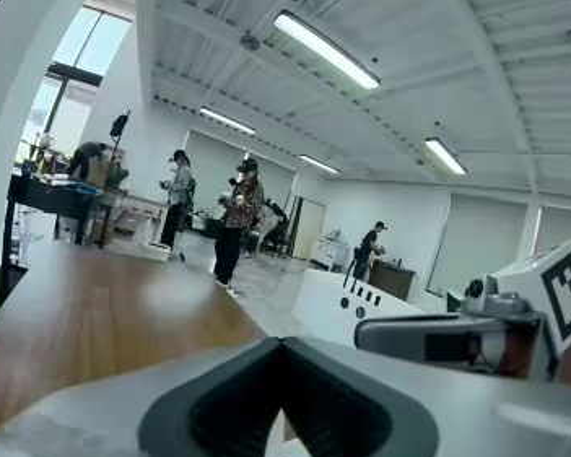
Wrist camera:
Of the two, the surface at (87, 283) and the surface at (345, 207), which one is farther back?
the surface at (345, 207)
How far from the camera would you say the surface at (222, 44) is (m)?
approximately 2.55 m
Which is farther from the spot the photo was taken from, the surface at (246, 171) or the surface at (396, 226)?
the surface at (396, 226)
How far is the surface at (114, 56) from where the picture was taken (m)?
approximately 3.89 m
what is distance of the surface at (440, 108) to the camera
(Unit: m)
approximately 2.54 m
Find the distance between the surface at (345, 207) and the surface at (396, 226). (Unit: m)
approximately 1.05 m
